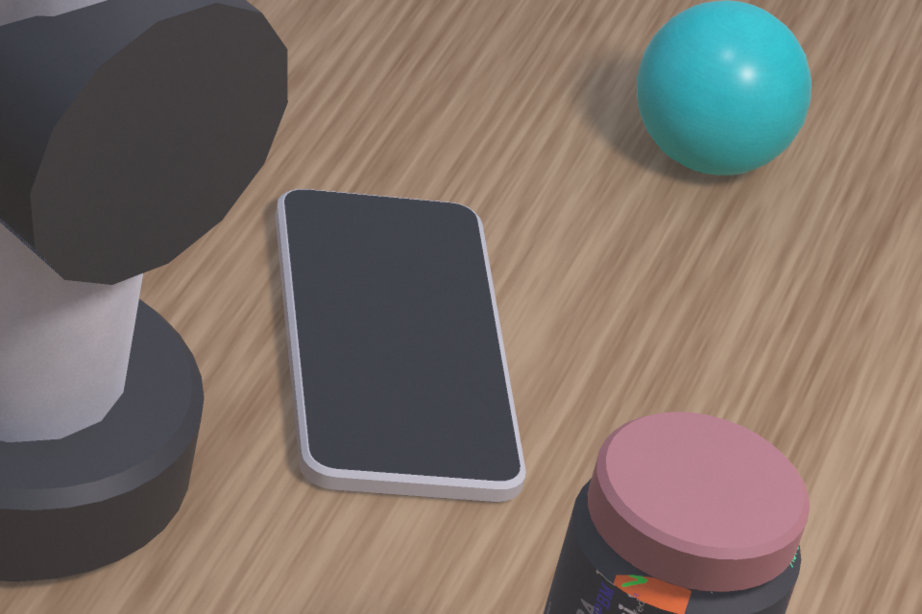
Please compute the straight-line distance between the spot at (720, 143) and the jar seen at (683, 523).
Around 31.7 centimeters
Please compute the straight-line distance between the phone seen at (396, 348) and the ball seen at (723, 87).
Around 16.2 centimeters
Please compute the straight-line distance between the spot at (120, 366) and the spot at (833, 430).
Around 24.7 centimeters
Please compute the straight-line distance between the spot at (223, 190) and the spot at (618, 497).
Around 14.3 centimeters
Please compute the straight-line distance between the spot at (296, 56) and the spot at (785, 206).
Around 17.9 centimeters
